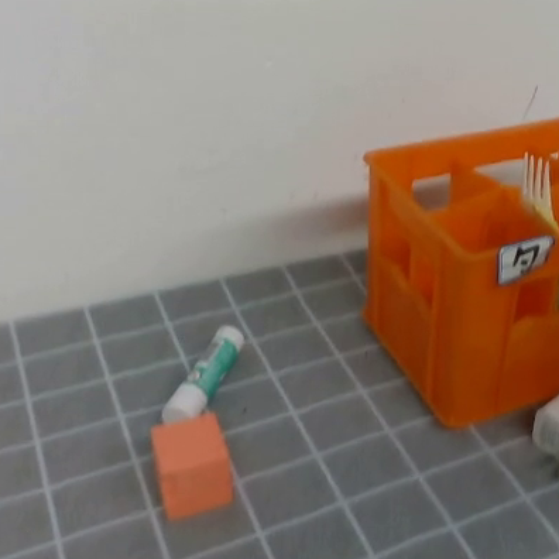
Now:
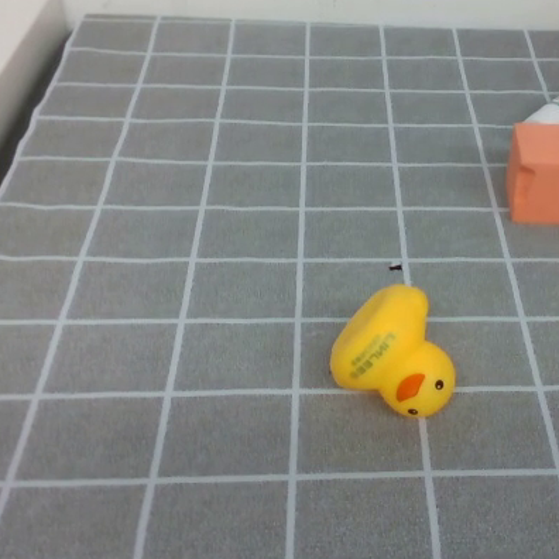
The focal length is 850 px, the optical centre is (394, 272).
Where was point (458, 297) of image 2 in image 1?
out of view
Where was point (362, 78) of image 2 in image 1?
[0, 391]
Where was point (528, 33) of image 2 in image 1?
[159, 295]
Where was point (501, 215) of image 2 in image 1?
[157, 515]
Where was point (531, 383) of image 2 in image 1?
out of view
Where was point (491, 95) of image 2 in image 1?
[133, 375]
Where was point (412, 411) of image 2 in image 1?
out of view
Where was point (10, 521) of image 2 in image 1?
out of view
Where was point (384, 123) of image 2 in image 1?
[30, 440]
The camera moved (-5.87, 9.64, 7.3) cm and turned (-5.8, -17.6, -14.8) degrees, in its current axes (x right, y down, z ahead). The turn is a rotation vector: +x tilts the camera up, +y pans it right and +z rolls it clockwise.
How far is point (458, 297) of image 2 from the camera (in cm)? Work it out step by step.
In image 1: out of view, so can't triangulate
Depth by eye ≈ 38.7 cm
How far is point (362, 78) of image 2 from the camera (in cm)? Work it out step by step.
In image 1: (0, 391)
Lens distortion: small
Corrected for the turn = (0, 391) rotated by (5.8, 17.6, 14.8) degrees = (279, 235)
Disparity in y = 235 - 78 = 157 px
Pixels from centre = 235 - 272 = -37 px
Depth = (focal length · move down - pixels from centre · move ahead) / disparity = (850 · 9.64 - (-37) · 7.3) / 157 = (8194 - (-270.1)) / 157 = 8464.1 / 157 = 53.9 cm
